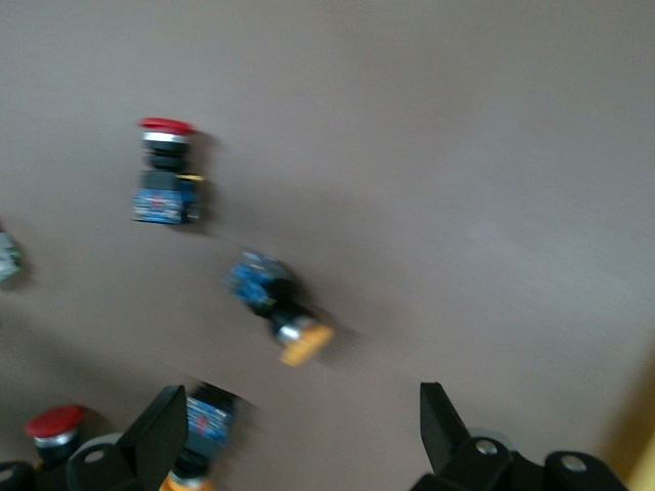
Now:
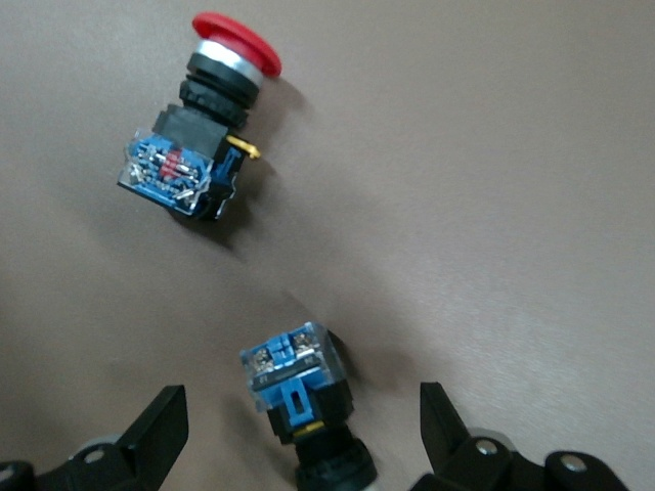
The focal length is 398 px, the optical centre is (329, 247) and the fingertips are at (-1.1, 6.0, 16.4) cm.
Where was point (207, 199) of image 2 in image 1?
[185, 212]
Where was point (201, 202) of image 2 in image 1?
[182, 215]
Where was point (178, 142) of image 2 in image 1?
[157, 189]
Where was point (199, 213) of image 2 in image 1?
[182, 220]
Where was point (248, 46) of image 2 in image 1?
[173, 128]
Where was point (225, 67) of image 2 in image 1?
[166, 142]
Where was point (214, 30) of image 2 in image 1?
[154, 126]
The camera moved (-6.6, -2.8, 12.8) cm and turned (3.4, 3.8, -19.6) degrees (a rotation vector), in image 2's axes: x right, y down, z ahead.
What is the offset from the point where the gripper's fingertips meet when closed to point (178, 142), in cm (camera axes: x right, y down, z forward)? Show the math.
Match in image 1: (157, 189)
Lens distortion: small, but there's too little parallax to triangulate reliably
Estimated depth ≈ 14.9 cm
Right of the camera = (x − centre x) × depth / focal length = (178 − 329) × 14.9 / 398 = -5.7 cm
Down from the camera = (y − centre y) × depth / focal length = (142 − 247) × 14.9 / 398 = -3.9 cm
From the fingertips = (right, down, depth) − fingertips = (-5.7, -3.9, 14.9) − (-1.1, 6.0, 16.4) = (-4.6, -9.9, -1.5) cm
Between the fingers? no
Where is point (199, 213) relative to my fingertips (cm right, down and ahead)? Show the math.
Match in image 1: (182, 220)
Lens distortion: small, but there's too little parallax to triangulate reliably
Estimated depth ≈ 15.5 cm
Right of the camera = (x − centre x) × depth / focal length = (199 − 329) × 15.5 / 398 = -5.1 cm
Down from the camera = (y − centre y) × depth / focal length = (213 − 247) × 15.5 / 398 = -1.3 cm
From the fingertips = (right, down, depth) − fingertips = (-5.1, -1.3, 15.5) − (-1.1, 6.0, 16.4) = (-4.0, -7.3, -0.9) cm
Between the fingers? no
